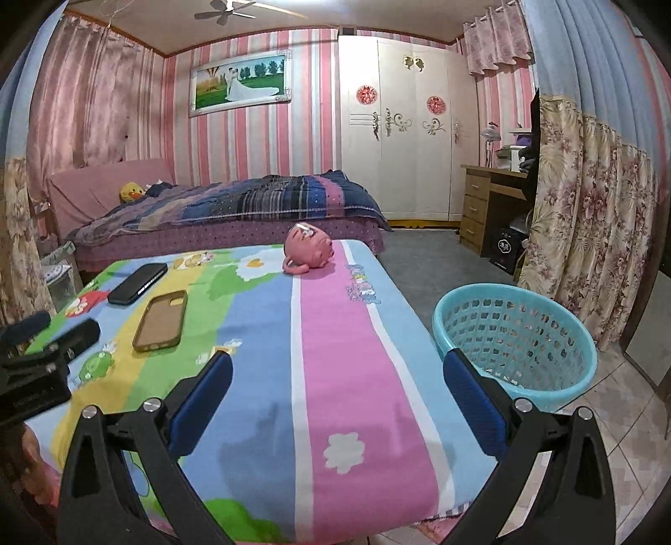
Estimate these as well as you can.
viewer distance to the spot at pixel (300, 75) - 2.43 m
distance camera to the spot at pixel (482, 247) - 1.88 m
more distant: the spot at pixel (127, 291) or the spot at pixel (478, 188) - The spot at pixel (478, 188)
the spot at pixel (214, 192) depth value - 1.60 m
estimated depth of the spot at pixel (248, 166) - 2.86 m
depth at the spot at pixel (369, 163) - 2.40 m
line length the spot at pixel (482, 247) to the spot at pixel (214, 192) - 2.10 m
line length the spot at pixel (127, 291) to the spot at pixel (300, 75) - 3.19 m
